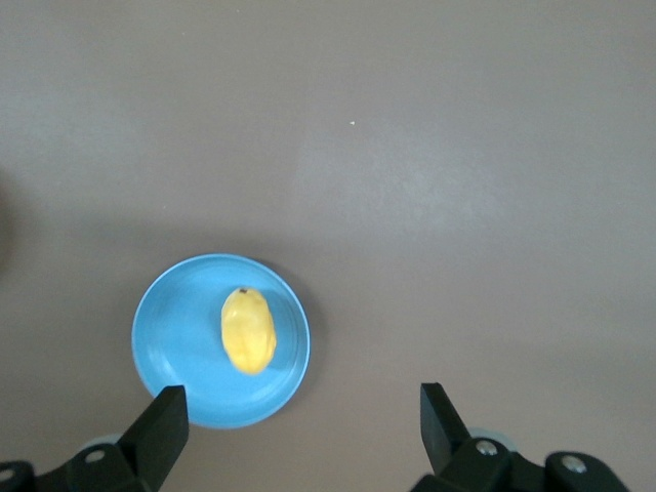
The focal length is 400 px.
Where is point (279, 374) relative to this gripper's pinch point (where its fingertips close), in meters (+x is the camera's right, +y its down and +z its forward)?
(-0.048, 0.086, 0.290)

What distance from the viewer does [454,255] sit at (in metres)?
0.45

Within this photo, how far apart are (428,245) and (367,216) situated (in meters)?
0.08

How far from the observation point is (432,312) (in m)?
0.46

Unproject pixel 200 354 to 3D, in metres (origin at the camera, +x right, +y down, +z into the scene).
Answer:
(-0.150, 0.123, 0.458)

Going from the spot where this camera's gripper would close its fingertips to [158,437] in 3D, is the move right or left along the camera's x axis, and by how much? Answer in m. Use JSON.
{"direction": "left", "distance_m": 0.043}

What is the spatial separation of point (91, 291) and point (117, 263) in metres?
0.05

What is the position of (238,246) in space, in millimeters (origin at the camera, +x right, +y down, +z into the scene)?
(-105, -1, 451)

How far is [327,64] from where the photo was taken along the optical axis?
0.43m

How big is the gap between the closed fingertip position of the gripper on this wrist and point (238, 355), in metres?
0.26

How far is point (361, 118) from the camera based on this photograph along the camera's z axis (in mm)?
437

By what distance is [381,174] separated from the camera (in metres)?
0.44

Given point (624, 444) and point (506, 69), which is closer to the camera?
point (506, 69)

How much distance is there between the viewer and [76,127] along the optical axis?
0.44 metres

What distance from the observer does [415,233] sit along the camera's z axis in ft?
1.47

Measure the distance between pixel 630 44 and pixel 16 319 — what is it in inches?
29.87

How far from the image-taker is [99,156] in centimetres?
44.2

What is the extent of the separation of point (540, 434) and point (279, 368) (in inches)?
12.64

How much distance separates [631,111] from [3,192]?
0.71 metres

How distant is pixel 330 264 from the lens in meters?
0.45

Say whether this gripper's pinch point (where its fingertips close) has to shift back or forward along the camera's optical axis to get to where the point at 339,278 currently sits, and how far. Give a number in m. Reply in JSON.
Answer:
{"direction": "forward", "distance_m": 0.290}

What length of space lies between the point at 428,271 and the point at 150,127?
35.2 centimetres

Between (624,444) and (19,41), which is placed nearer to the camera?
(19,41)

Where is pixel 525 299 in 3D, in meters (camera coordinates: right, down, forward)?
(0.224, 0.060, 0.454)
